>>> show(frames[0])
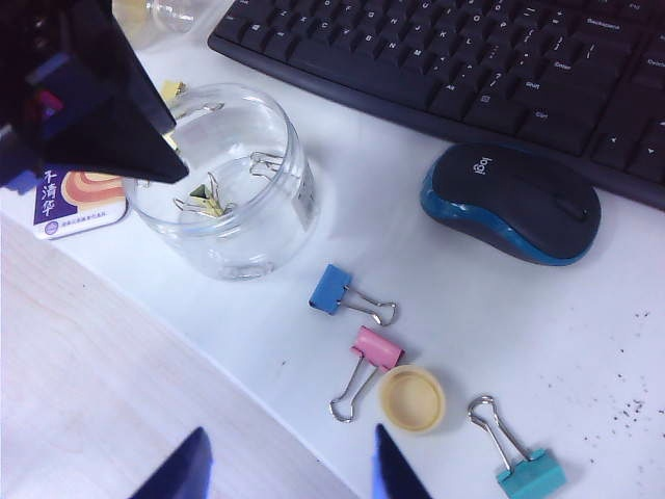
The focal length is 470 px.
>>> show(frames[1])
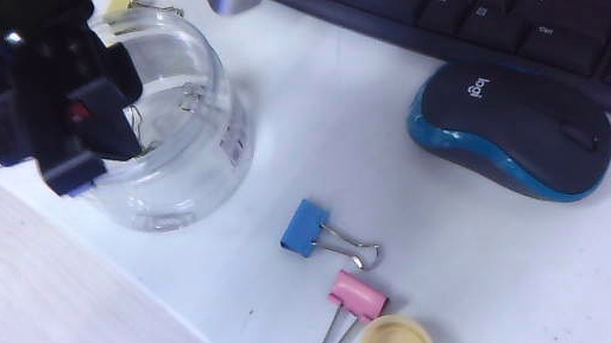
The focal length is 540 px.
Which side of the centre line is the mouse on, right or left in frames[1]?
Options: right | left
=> right
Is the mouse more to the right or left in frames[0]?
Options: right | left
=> right
